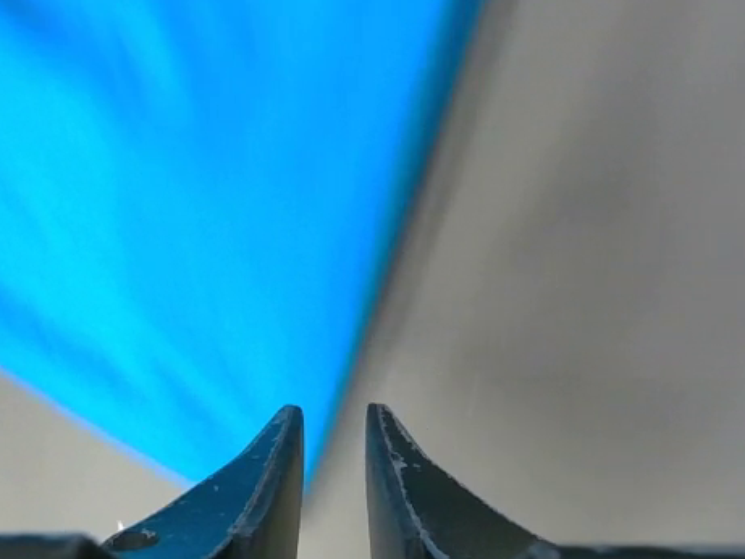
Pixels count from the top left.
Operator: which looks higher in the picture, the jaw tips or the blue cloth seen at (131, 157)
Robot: The blue cloth seen at (131, 157).
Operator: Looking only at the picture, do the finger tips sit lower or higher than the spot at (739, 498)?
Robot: Higher.
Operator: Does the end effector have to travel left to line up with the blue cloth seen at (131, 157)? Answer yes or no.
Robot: Yes.
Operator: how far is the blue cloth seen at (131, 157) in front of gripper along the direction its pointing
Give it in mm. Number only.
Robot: 74
